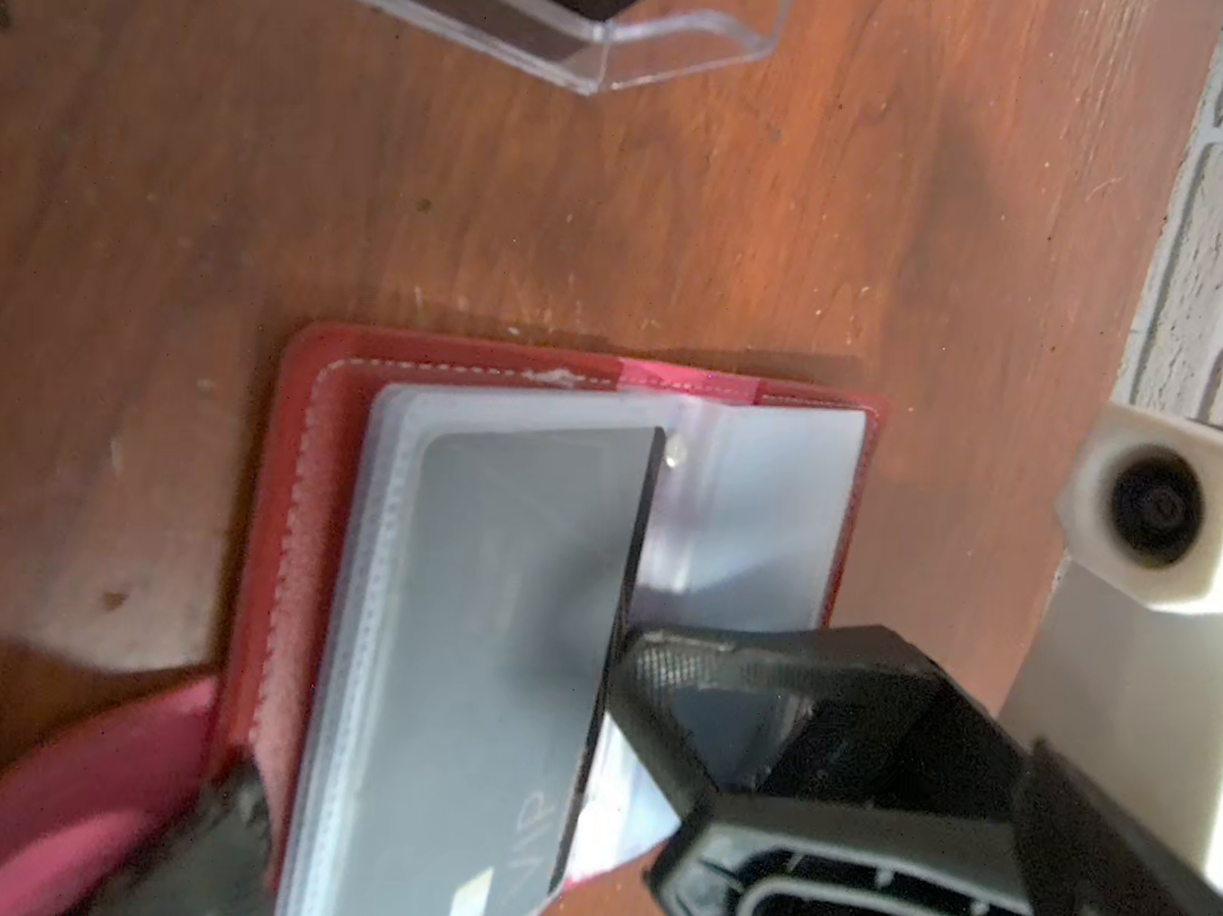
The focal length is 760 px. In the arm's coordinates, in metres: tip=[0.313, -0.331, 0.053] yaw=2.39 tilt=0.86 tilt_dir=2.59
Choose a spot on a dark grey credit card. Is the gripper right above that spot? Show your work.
Dark grey credit card: pixel (495, 592)
Where the gripper would land: (475, 677)
Offset right in the image ≈ 0.004 m
Offset up in the image ≈ 0.012 m
Image right, in the arm's axes = (cos(yaw), sin(yaw)) = (cos(2.39), sin(2.39)) = (-0.731, 0.683)
Image up, in the arm's axes = (-sin(yaw), cos(yaw)) = (-0.683, -0.731)
Move = offset right × image right + offset up × image up = 0.004 × (-0.731, 0.683) + 0.012 × (-0.683, -0.731) = (-0.011, -0.006) m
Target = tip + move = (0.313, -0.331) + (-0.011, -0.006) = (0.302, -0.337) m
Distance to move = √((-0.011)² + (-0.006)²) = 0.013 m
Lined up (within 0.02 m)? 0.013 < 0.02, so yes
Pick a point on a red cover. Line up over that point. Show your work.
Red cover: pixel (335, 405)
Where the gripper would land: (475, 677)
Offset right in the image ≈ -0.013 m
Offset up in the image ≈ 0.044 m
Image right, in the arm's axes = (cos(yaw), sin(yaw)) = (cos(2.39), sin(2.39)) = (-0.731, 0.683)
Image up, in the arm's axes = (-sin(yaw), cos(yaw)) = (-0.683, -0.731)
Move = offset right × image right + offset up × image up = -0.013 × (-0.731, 0.683) + 0.044 × (-0.683, -0.731) = (-0.021, -0.041) m
Target = tip + move = (0.313, -0.331) + (-0.021, -0.041) = (0.292, -0.372) m
Distance to move = √((-0.021)² + (-0.041)²) = 0.046 m
Lined up already (within 0.02 m)? 0.046 ≥ 0.02, so no
